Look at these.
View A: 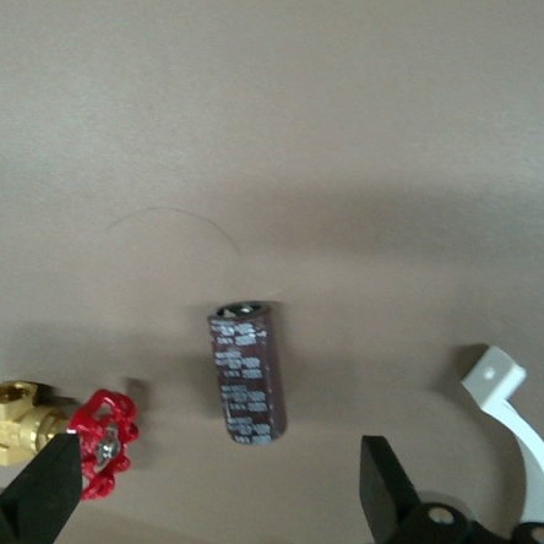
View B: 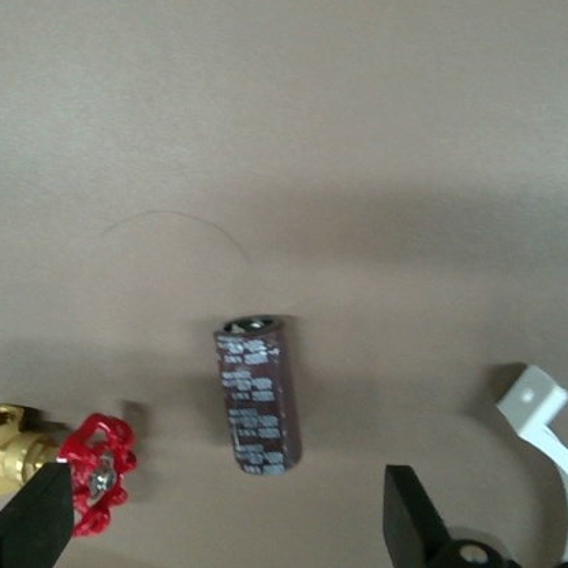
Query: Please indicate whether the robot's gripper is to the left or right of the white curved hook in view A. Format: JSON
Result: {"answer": "left"}
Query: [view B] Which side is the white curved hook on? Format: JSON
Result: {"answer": "right"}
